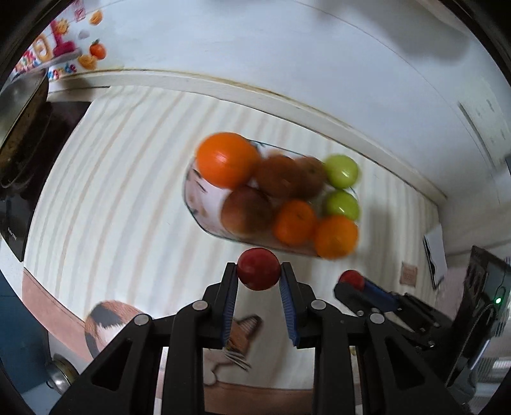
- the small red fruit @ (258, 267) width, estimated: 2.5 cm
- the small red fruit @ (258, 267) or the fruit plate farther away: the fruit plate
